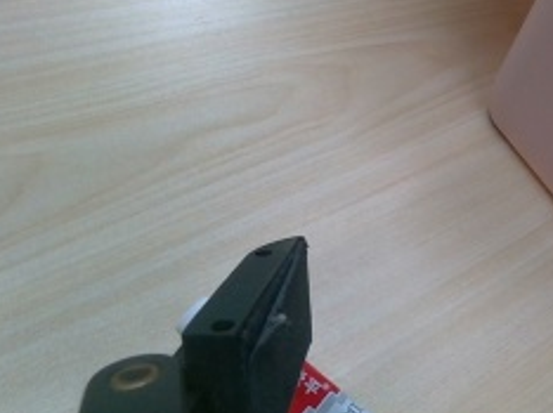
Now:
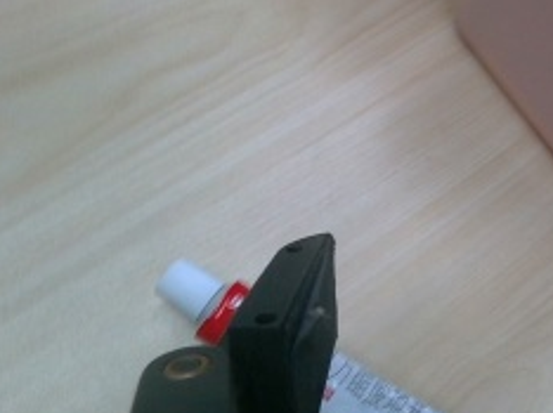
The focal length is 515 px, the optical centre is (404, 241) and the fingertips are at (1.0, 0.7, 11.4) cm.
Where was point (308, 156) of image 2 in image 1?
[343, 217]
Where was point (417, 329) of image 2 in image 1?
[446, 399]
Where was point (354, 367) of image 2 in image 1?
out of view
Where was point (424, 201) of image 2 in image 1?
[455, 270]
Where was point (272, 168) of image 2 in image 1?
[307, 225]
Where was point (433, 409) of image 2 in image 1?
out of view
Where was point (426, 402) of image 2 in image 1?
out of view
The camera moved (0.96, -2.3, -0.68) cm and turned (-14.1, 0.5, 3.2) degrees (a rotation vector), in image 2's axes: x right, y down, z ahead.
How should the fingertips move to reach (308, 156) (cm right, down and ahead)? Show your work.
Same point in image 1: (343, 217)
Lens distortion: small
Without the rotation = (343, 217) rotated by (14.1, -0.5, -3.2) degrees = (331, 90)
Shift in y = 90 - 156 = -66 px
Pixels from centre = 90 - 241 = -151 px
Depth = (focal length * move down - pixels from centre * move ahead) / shift = (515 * (-2.3) - (-151) * (-0.68)) / (-66) = (-1184.5 - 102.68) / (-66) = -1287.18 / (-66) = 19.5 cm
Right of the camera = (x - centre x) * depth / focal length = (308 - 404) * 19.5 / 515 = -3.6 cm
Down from the camera = (y - centre y) * depth / focal length = (156 - 241) * 19.5 / 515 = -3.2 cm
From the fingertips = (right, down, depth) - fingertips = (-3.6, -3.2, 19.5) - (1.0, 0.7, 11.4) = (-4.6, -3.9, 8.1) cm
Between the fingers? no
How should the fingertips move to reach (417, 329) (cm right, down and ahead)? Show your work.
Same point in image 1: (446, 399)
Lens distortion: small
Without the rotation = (446, 399) rotated by (14.1, -0.5, -3.2) degrees = (445, 265)
Shift in y = 265 - 329 = -64 px
Pixels from centre = 265 - 241 = 24 px
Depth = (focal length * move down - pixels from centre * move ahead) / shift = (515 * (-2.3) - 24 * (-0.68)) / (-64) = (-1184.5 - (-16.32)) / (-64) = -1168.18 / (-64) = 18.3 cm
Right of the camera = (x - centre x) * depth / focal length = (417 - 404) * 18.3 / 515 = 0.5 cm
Down from the camera = (y - centre y) * depth / focal length = (329 - 241) * 18.3 / 515 = 3.1 cm
From the fingertips = (right, down, depth) - fingertips = (0.5, 3.1, 18.3) - (1.0, 0.7, 11.4) = (-0.5, 2.4, 6.9) cm
Between the fingers? no
